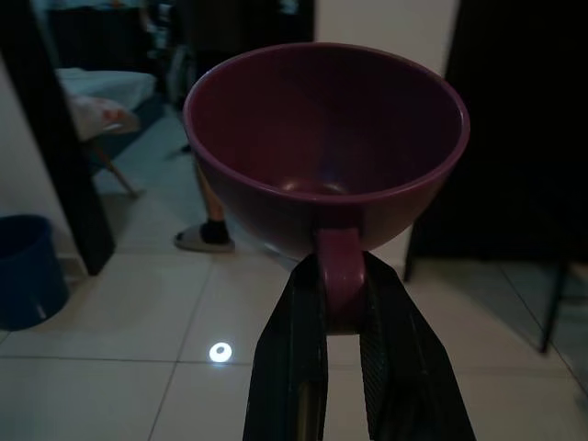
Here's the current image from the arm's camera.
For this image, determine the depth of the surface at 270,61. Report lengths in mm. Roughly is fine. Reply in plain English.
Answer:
144 mm or so.
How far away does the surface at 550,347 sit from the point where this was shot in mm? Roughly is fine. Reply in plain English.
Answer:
Looks like 1015 mm.
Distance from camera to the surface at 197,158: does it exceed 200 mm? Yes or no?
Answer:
No.
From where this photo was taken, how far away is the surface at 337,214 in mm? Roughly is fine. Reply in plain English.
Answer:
Estimated at 87 mm.
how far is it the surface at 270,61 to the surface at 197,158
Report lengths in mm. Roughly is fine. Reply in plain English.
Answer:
Estimated: 64 mm.
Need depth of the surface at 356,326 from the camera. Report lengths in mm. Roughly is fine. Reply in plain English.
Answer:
86 mm or so.
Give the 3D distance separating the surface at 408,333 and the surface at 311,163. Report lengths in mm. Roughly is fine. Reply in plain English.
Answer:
111 mm
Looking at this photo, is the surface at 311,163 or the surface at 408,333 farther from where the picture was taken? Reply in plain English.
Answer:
The surface at 311,163 is the more distant one.
